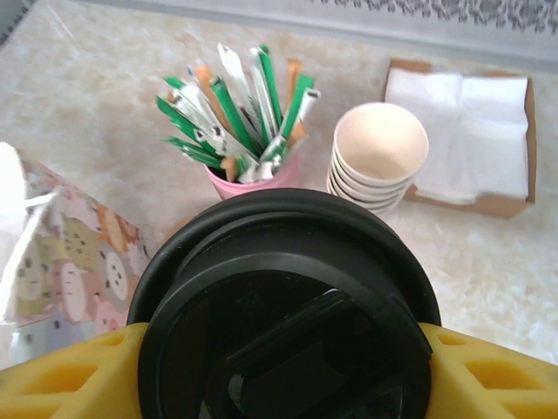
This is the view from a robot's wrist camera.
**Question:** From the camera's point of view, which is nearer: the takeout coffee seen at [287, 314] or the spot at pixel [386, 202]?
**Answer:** the takeout coffee seen at [287, 314]

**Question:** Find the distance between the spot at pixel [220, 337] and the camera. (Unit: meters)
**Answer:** 0.084 meters

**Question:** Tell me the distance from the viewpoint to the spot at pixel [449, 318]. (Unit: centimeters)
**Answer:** 43.6 centimeters

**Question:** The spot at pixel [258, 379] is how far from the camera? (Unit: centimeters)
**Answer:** 8.3 centimeters

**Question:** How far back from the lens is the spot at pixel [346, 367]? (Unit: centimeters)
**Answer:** 8.1 centimeters

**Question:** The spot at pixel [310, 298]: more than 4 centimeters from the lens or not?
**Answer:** yes

